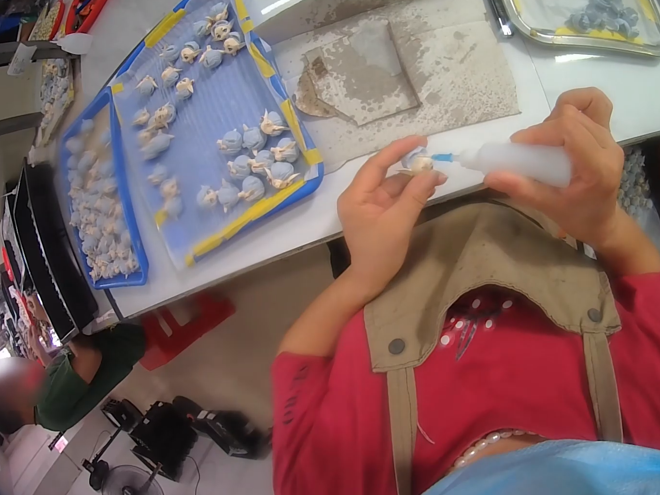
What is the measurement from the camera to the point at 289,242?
356mm

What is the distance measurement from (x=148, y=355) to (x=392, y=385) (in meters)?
1.267

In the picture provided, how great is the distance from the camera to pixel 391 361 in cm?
21.1

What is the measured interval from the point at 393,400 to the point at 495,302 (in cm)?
11.3

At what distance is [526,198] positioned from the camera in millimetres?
156

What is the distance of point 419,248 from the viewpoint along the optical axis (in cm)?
26.5

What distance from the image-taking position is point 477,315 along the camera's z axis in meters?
0.212

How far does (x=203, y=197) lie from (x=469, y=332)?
31.6 cm

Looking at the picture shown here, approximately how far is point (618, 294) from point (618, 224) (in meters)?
0.071

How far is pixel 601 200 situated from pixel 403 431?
20.2cm

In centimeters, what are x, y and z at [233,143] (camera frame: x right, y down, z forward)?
(-11.0, -11.2, 30.1)

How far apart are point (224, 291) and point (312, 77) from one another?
127.7 centimetres

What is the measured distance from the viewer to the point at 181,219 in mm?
368

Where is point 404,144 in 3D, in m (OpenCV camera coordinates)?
(0.057, -0.082, 0.221)

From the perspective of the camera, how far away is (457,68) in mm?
239

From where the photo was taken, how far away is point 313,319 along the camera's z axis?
1.065 ft

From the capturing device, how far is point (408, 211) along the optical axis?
0.226 meters

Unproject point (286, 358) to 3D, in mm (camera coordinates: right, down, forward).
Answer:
(-56, 132, 341)
